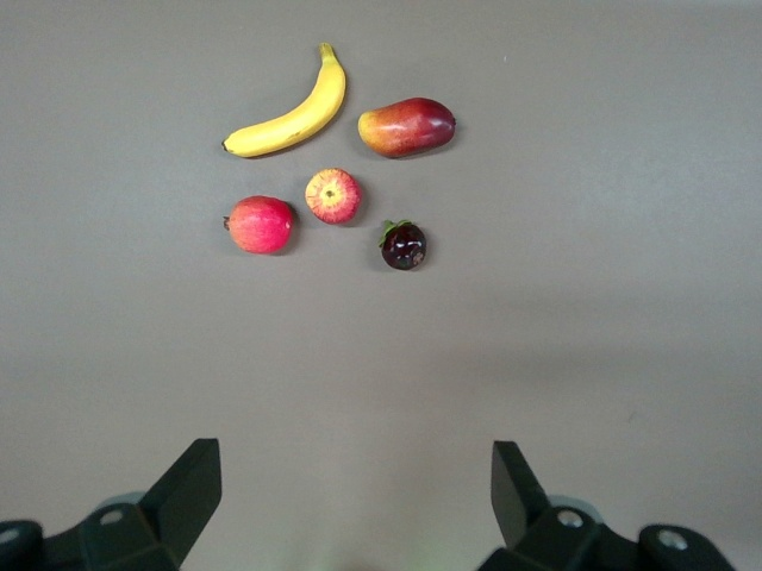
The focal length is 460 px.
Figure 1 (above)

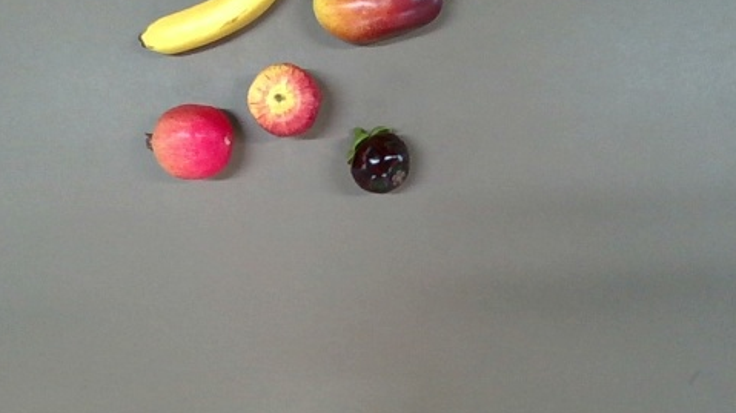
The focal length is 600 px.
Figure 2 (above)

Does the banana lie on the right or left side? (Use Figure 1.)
left
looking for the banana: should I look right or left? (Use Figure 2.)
left
